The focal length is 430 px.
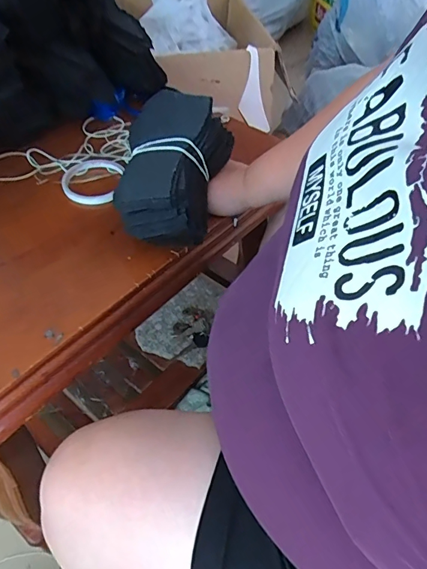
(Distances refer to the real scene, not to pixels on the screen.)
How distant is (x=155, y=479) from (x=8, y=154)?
1.669 feet

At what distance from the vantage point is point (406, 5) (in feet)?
4.233

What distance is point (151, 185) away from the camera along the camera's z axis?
17.95 inches

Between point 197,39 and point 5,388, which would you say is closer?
point 5,388

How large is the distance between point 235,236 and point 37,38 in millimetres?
346

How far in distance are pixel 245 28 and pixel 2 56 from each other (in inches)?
31.74

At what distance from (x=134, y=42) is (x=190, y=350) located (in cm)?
51.4

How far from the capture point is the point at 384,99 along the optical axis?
258mm

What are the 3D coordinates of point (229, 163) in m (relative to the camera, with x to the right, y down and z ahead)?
(0.021, -0.154, 0.552)

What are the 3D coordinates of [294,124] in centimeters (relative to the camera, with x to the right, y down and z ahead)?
(20.6, -40.7, 109.8)

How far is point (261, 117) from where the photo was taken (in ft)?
3.163

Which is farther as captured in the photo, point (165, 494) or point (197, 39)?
point (197, 39)

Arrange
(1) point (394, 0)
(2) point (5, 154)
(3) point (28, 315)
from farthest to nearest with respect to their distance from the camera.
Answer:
1. (1) point (394, 0)
2. (2) point (5, 154)
3. (3) point (28, 315)

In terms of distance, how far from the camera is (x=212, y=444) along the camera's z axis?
38.0cm

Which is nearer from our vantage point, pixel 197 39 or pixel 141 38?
pixel 141 38

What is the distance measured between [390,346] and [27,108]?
1.985ft

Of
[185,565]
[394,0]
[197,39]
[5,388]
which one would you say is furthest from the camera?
[394,0]

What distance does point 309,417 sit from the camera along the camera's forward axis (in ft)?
0.727

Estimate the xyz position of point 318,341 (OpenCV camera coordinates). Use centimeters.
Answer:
(5.3, 2.9, 21.6)

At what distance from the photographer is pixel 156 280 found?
49.6cm

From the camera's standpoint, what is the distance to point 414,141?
22.5cm

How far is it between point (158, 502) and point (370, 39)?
153.8 cm

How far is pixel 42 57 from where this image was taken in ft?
1.853
